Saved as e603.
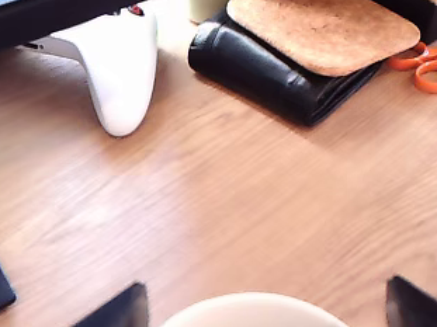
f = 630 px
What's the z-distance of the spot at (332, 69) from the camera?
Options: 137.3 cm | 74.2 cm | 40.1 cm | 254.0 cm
40.1 cm
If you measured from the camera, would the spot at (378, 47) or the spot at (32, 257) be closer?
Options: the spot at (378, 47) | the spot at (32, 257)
the spot at (32, 257)
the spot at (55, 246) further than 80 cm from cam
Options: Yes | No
No
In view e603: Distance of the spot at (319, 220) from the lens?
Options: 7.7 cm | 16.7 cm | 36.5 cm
36.5 cm
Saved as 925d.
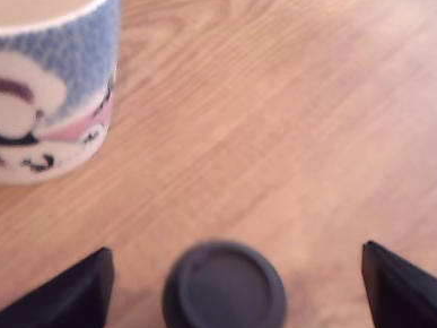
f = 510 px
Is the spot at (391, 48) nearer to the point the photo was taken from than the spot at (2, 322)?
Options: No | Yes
No
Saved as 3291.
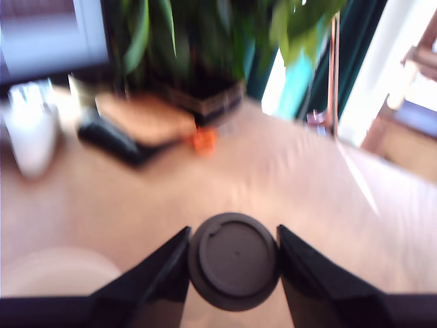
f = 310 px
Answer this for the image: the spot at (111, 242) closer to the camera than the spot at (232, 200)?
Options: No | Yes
Yes
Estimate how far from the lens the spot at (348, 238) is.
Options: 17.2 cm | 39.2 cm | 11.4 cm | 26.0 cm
39.2 cm
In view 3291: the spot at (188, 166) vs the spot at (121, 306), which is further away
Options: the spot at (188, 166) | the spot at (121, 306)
the spot at (188, 166)
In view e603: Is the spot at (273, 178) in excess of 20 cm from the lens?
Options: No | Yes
Yes
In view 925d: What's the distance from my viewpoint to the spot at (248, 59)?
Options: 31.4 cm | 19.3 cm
31.4 cm
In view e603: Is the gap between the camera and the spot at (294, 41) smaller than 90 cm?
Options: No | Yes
Yes
